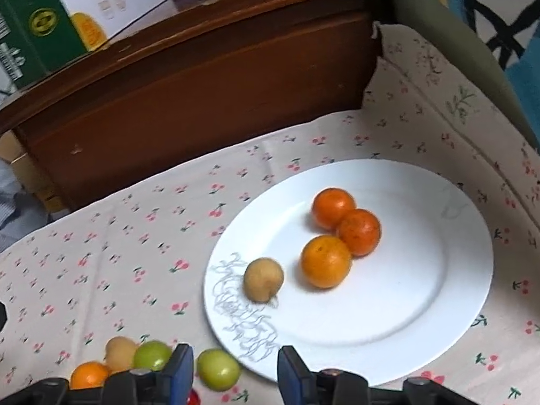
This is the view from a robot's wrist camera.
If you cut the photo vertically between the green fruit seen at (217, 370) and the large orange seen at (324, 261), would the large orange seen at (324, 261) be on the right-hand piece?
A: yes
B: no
A

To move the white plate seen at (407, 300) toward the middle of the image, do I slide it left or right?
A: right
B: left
B

